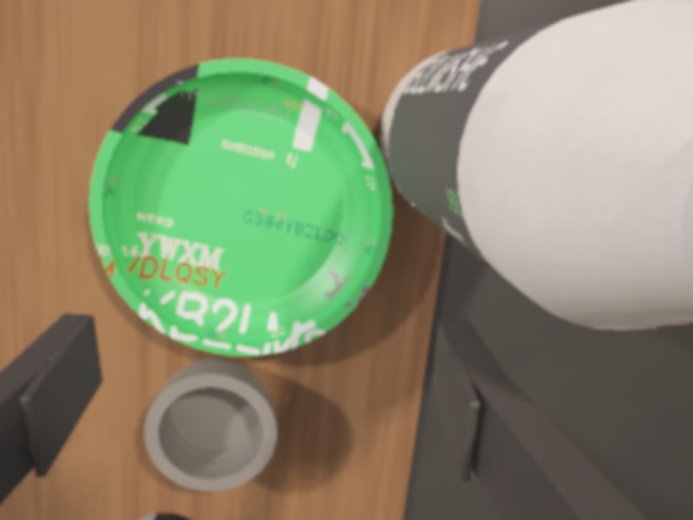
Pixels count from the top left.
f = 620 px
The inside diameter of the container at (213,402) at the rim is 3.3 cm.
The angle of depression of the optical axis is 74°.
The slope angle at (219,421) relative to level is 0°.
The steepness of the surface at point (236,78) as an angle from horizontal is 50°.
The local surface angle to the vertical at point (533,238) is 25°.
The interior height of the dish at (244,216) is 1.1 cm.
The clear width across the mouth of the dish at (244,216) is 8.3 cm.
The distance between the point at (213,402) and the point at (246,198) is 7.1 cm.
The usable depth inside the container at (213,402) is 1.5 cm.
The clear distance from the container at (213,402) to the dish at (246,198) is 0.5 cm.
